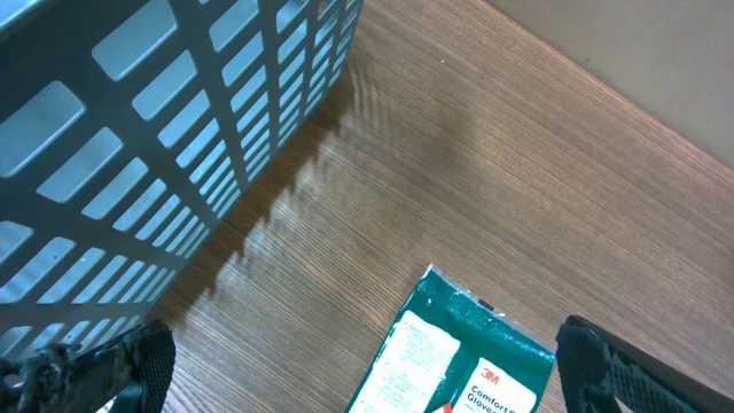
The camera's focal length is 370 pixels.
Q1. Robot, how far forward along the gripper's axis is the grey basket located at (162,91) from your fingertips? Tell me briefly.
A1. The grey basket is 6.1 cm ahead.

Q2. What's the end-effector-frame vertical offset between the gripper's line and the grey basket? Tell me briefly.
A2. Nudge it 5.2 cm up.

Q3. If we only count the gripper's forward direction, how far is the green glove packet from the fingertips? Tell me briefly.
A3. About 14.4 cm, forward only.

Q4. Up or down in my own frame, to aim at the green glove packet? Tell me briefly.
A4. Down, in the image.

Q5. The gripper must shift which way to line up with the grey basket, left or right? Tell me briefly.
A5. Left for the grey basket.

Q6. How far is the green glove packet laterally from where the fingertips are? Reply in plain English.
A6. 7.2 cm right to line up with the green glove packet.

